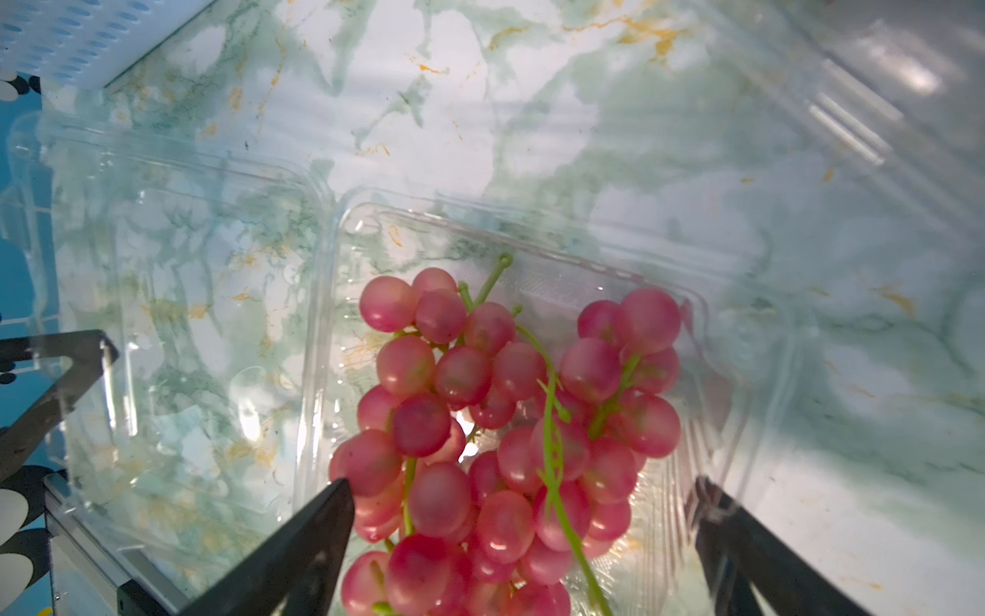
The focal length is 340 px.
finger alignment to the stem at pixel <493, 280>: left 0.9 centimeters / up 2.8 centimeters
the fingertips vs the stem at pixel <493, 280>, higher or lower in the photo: lower
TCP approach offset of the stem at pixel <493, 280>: 7.7 centimeters
